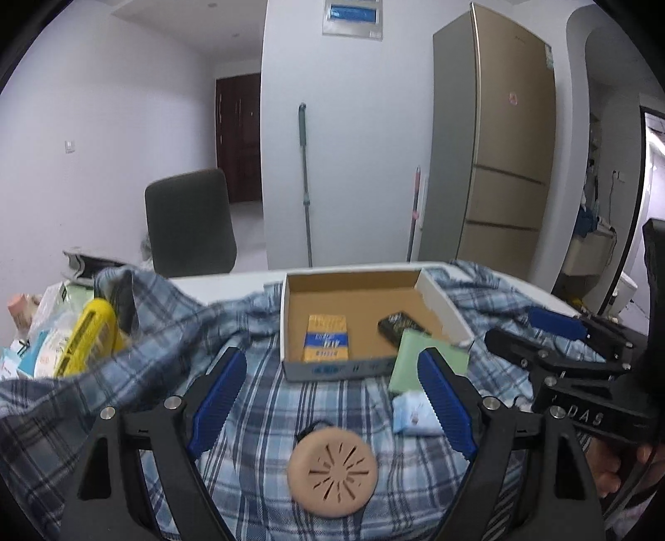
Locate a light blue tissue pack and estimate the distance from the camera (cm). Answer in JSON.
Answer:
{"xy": [411, 414], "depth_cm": 21.3}

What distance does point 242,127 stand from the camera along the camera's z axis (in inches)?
127.55

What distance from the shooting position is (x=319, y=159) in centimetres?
126.8

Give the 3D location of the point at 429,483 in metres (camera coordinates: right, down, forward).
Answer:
(0.091, 0.188, 0.168)

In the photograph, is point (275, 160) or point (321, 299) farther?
point (275, 160)

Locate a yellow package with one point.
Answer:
(89, 337)

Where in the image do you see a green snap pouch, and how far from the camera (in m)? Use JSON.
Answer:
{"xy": [410, 357], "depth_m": 0.258}

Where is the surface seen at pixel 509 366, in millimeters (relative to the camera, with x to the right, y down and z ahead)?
(255, 122, 288)

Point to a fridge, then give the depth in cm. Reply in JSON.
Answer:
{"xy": [498, 145], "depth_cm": 79.0}

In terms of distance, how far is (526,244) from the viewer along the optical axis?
3.413ft

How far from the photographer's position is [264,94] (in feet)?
3.438

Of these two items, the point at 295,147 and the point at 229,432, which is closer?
the point at 229,432

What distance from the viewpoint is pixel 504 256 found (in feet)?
3.503

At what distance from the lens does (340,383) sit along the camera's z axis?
11.10 inches

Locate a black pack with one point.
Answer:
(398, 327)

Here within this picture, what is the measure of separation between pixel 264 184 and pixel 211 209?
1.514 feet

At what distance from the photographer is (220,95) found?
291.5 cm

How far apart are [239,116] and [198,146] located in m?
0.878

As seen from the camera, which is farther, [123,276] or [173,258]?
[173,258]

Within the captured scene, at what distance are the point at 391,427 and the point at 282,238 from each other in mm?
1373

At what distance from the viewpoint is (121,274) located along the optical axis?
8.83 inches

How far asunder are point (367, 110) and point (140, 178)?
197.9 cm

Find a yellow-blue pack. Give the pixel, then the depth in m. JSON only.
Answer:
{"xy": [326, 341], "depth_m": 0.310}
